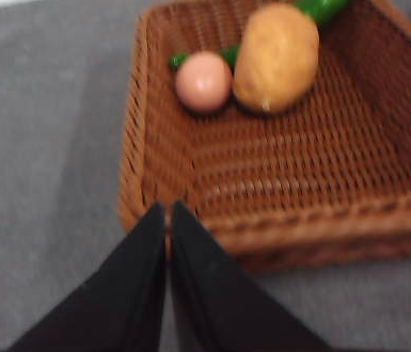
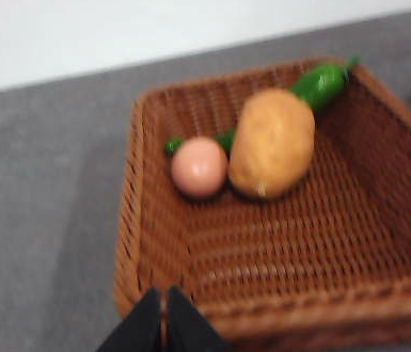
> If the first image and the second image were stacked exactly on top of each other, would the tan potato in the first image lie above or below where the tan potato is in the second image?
above
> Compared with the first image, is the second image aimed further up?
yes
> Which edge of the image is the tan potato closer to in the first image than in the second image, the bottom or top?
top
